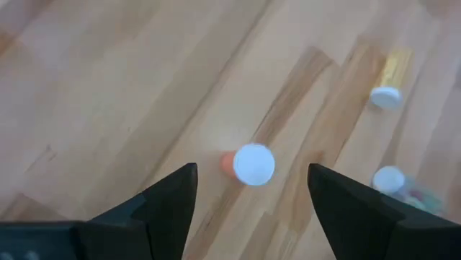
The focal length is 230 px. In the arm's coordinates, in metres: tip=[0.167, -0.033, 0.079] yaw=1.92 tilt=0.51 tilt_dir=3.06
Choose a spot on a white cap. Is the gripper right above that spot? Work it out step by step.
White cap: at (253, 165)
Spot straight below the gripper: (238, 169)
Offset right in the image ~ 0.010 m
Offset up in the image ~ 0.003 m
Image right, in the arm's axes = (cos(yaw), sin(yaw)) = (cos(1.92), sin(1.92)) = (-0.342, 0.940)
Image up, in the arm's axes = (-sin(yaw), cos(yaw)) = (-0.940, -0.342)
Move = offset right * image right + offset up * image up = 0.010 * (-0.342, 0.940) + 0.003 * (-0.940, -0.342) = (-0.006, 0.008) m
Goal = tip + move = (0.167, -0.033) + (-0.006, 0.008) = (0.161, -0.025) m
Length of the move = sqrt((-0.006)**2 + 0.008**2) = 0.010 m
Lined up (within 0.02 m)? 0.010 < 0.02, so yes
